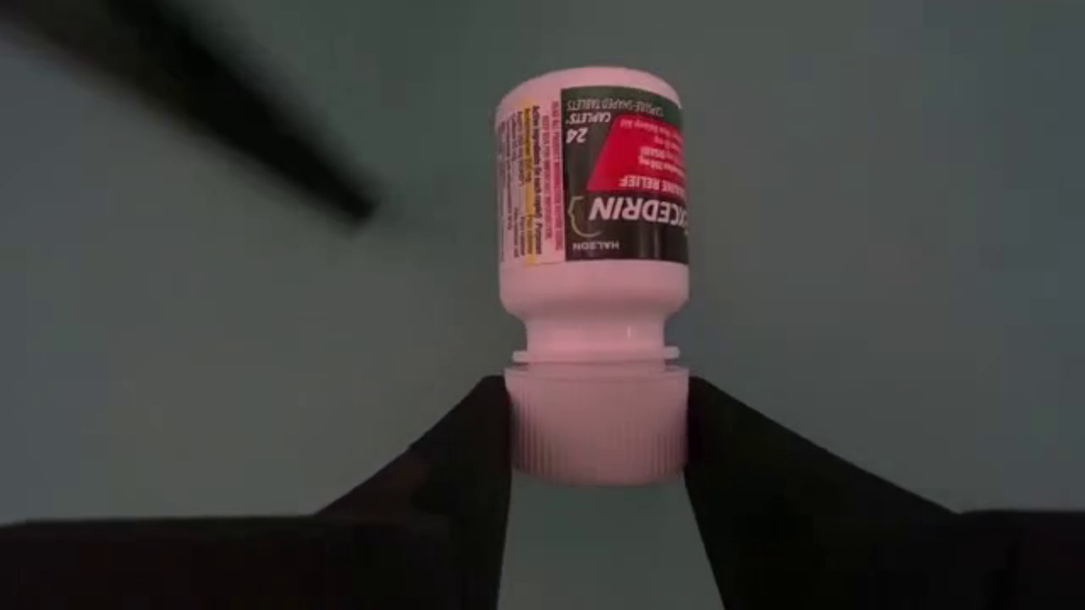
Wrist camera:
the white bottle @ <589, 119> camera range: 0.089m
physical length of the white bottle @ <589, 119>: 0.067m
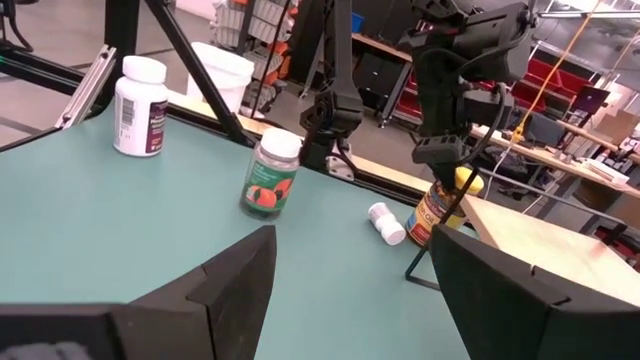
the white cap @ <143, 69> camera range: 0.418m
